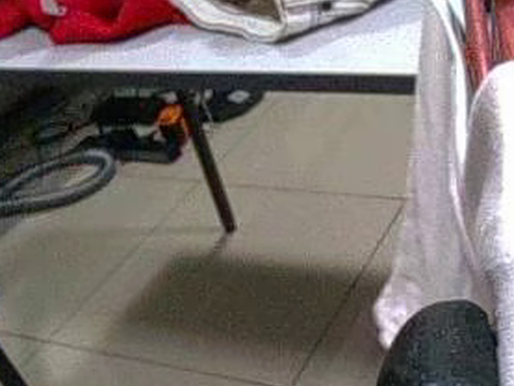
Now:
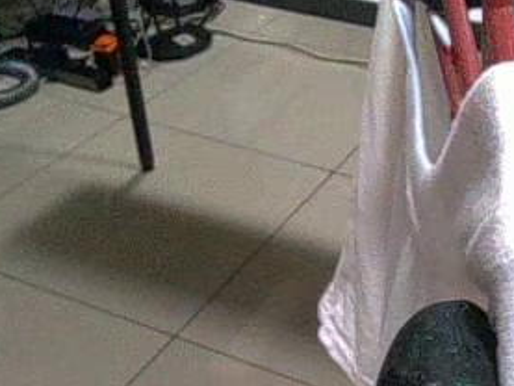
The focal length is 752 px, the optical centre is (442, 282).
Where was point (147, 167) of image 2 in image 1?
[230, 228]
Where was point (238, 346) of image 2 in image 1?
out of view
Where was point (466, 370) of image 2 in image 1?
on the gripper
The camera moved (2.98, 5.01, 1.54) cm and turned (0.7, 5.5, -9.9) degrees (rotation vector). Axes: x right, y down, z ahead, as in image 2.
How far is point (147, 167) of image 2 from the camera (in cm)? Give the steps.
Match in image 1: (230, 228)
Lens distortion: small
With the camera's turn undone = (230, 228) rotated by (-0.7, -5.5, 9.9) degrees = (163, 193)
Shift in y = 193 - 167 = 26 px
Pixels from centre = 193 - 282 = -89 px
Depth = (focal length × move down - pixels from centre × move ahead) / shift = (752 × 5.01 - (-89) × 1.54) / 26 = (3767.52 - (-137.06)) / 26 = 3904.58 / 26 = 150.2 cm
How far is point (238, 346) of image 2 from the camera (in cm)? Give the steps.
Match in image 1: out of view, so can't triangulate
Depth ≈ 117.9 cm
